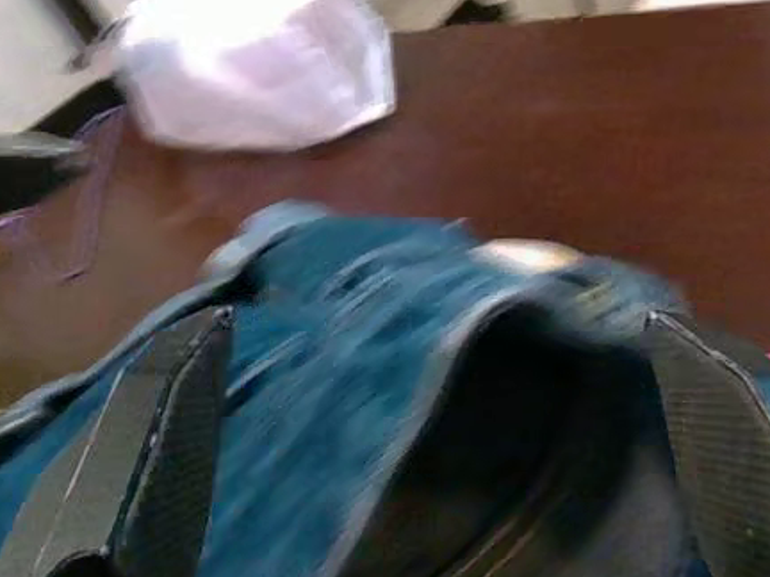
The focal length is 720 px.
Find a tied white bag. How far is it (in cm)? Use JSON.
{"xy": [266, 57], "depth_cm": 51.9}
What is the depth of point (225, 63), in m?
0.524
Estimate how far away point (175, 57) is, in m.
0.540
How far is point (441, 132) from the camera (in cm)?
49.6
